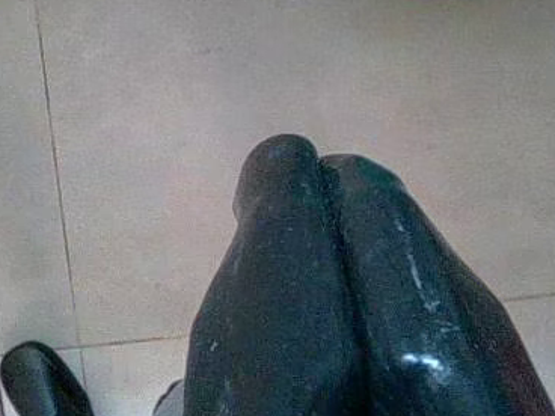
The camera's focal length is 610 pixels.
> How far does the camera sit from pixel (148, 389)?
That's 67.9 centimeters.
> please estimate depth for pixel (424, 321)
Somewhere near 6.0 centimeters.
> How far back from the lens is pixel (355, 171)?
About 8.2 centimeters.
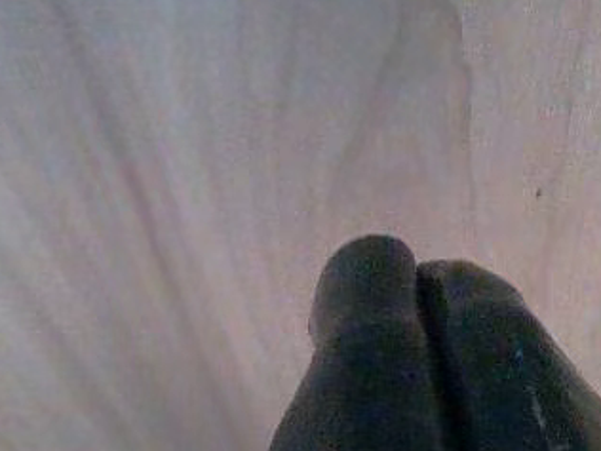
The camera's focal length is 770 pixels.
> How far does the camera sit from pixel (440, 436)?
That's 6.0 centimeters.
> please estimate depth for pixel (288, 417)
Somewhere near 6.6 centimeters.
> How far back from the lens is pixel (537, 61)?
About 13.4 centimeters.
